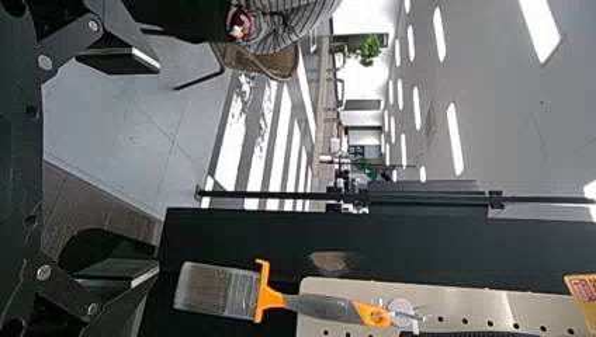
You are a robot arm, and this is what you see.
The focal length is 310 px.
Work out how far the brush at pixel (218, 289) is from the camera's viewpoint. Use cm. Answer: approx. 37.7 cm
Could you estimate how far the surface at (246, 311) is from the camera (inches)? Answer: approx. 14.9 in
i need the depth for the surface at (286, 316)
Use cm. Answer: approx. 47.0 cm
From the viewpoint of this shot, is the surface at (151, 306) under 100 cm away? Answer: yes
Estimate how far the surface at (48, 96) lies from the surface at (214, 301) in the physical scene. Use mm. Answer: approx. 1066 mm
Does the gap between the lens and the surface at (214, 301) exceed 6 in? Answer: yes
